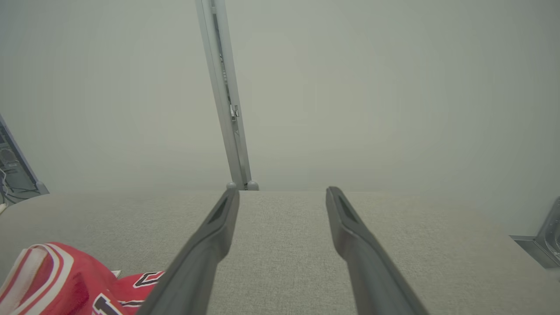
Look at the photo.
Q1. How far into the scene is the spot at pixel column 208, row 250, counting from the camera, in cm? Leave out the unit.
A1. 7.3

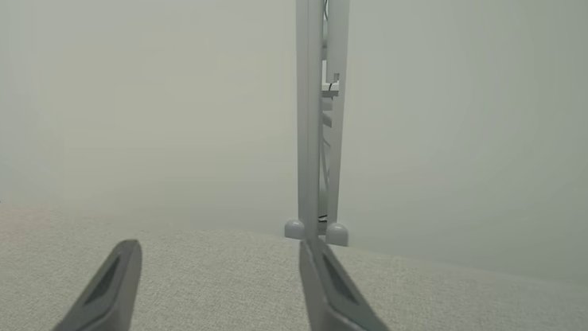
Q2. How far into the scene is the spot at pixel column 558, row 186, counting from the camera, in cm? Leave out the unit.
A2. 60.7

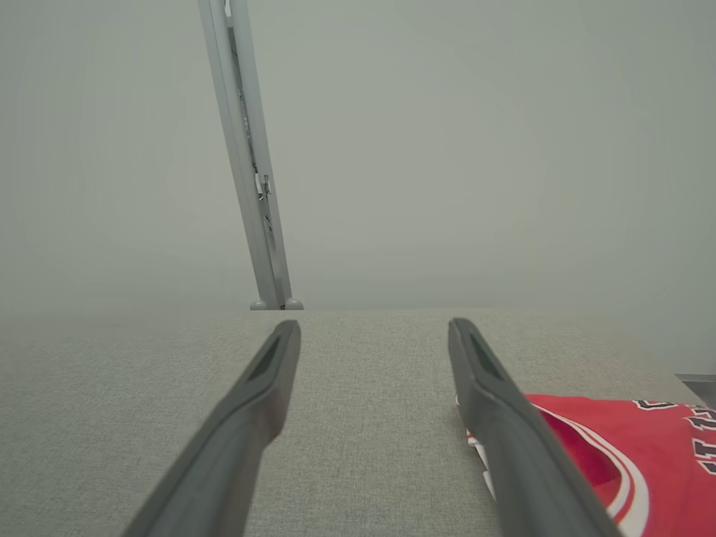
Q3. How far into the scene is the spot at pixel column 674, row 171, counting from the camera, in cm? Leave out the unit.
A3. 60.8

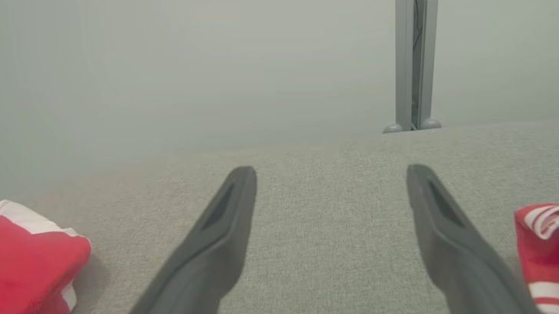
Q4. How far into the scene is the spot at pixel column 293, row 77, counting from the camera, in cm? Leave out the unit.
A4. 70.3

